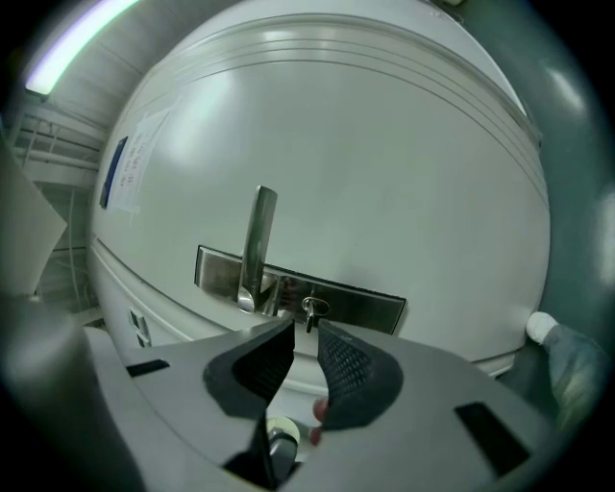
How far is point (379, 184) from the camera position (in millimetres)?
183

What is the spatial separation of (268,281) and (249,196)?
4.92 inches

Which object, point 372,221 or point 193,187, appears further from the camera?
point 193,187

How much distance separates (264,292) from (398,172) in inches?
10.00

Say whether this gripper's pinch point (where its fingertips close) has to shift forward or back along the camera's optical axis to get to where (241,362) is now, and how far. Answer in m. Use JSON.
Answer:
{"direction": "back", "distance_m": 0.060}

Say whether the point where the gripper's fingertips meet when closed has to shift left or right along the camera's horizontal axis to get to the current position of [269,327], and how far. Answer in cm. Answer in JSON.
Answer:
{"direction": "left", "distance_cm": 1.8}

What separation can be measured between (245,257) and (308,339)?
0.159m

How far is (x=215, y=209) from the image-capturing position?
0.670ft

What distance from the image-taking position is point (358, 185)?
0.186 metres

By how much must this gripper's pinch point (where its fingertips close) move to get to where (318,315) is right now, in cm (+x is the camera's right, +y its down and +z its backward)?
(2.1, 3.9, -8.2)

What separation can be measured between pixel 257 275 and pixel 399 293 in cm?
19.1

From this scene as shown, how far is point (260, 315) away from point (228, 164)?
246mm

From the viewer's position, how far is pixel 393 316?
0.593ft

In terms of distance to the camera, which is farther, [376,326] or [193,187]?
[193,187]

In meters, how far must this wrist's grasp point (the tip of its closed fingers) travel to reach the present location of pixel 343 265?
0.104

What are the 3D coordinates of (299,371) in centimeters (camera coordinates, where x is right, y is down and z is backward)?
(-1.6, 22.3, -21.7)

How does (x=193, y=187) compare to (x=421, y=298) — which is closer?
(x=421, y=298)

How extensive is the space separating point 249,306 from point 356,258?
144 mm

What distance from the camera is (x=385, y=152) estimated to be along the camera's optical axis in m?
0.181

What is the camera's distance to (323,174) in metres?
0.189

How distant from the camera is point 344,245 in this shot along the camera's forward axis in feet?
0.622

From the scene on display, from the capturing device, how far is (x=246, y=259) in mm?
133

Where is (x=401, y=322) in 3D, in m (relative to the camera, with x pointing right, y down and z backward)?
(0.142, 0.113, -0.186)

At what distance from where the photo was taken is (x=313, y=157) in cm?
18.9

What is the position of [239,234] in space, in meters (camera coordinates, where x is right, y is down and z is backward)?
(-0.100, -0.019, -0.202)
